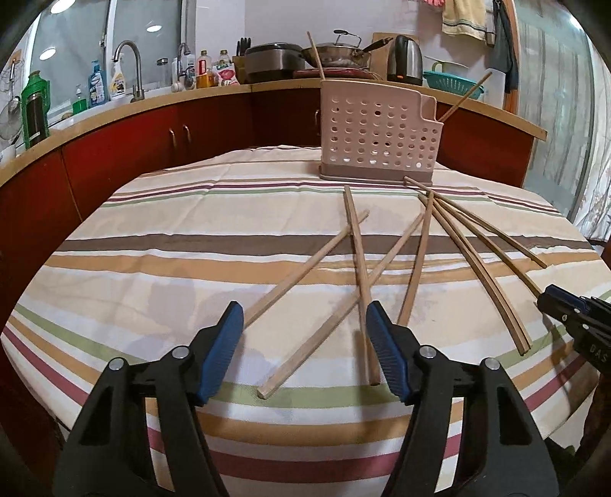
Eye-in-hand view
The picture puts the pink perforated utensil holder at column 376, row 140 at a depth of 29.6 cm.
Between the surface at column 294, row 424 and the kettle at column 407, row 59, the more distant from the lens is the kettle at column 407, row 59.
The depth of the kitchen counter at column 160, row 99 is 52.7 cm.
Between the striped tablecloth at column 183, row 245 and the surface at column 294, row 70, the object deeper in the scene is the surface at column 294, row 70.
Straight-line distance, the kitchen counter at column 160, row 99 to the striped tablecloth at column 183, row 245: 64.8 cm.
